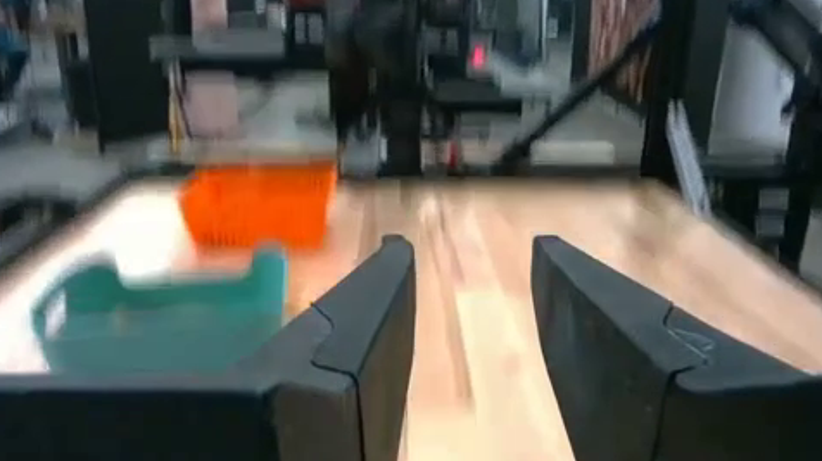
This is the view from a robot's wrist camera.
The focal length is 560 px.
The sideways and vertical offset from the gripper's axis to the smooth teal basket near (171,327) is 0.161 metres to the left and 0.151 metres down.
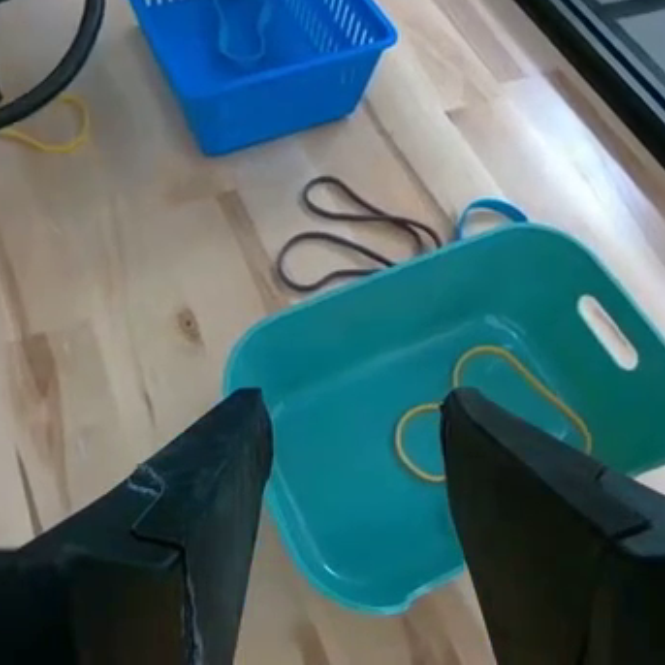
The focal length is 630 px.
The sideways and vertical offset from the gripper's axis to the perforated blue plastic basket near (266,35) is 0.034 metres to the left and 0.079 metres up.
